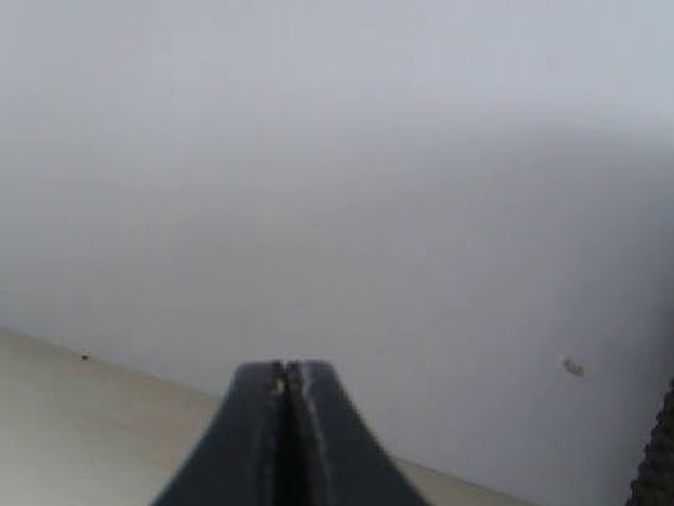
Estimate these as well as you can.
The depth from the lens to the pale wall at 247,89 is 65 cm.
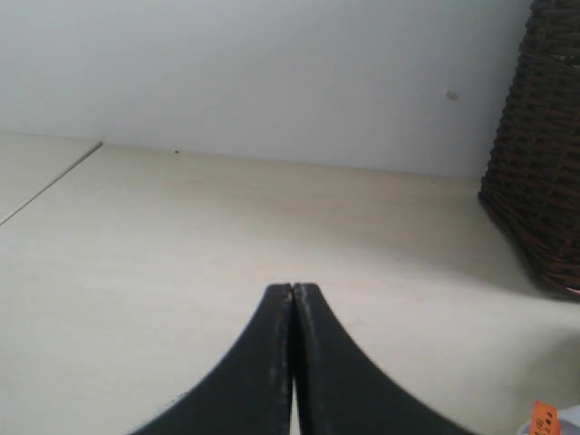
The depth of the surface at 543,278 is 45 cm.
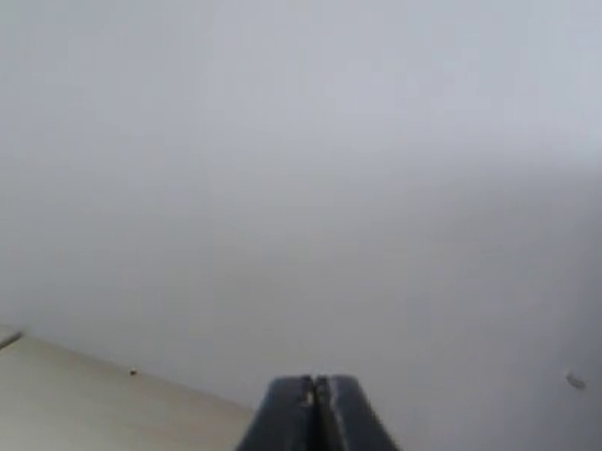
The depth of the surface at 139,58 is 66 cm.
